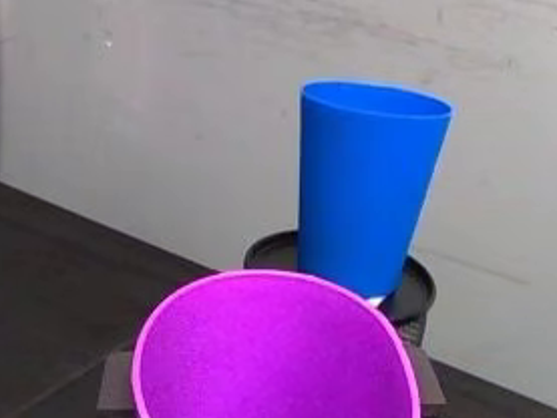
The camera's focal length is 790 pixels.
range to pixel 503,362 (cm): 78.0
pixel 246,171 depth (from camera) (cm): 87.6
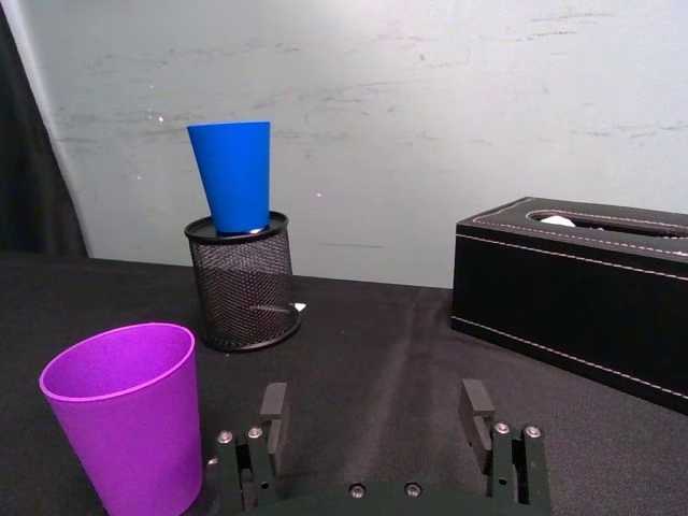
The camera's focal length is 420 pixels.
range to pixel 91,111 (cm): 87.7
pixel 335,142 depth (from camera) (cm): 71.7
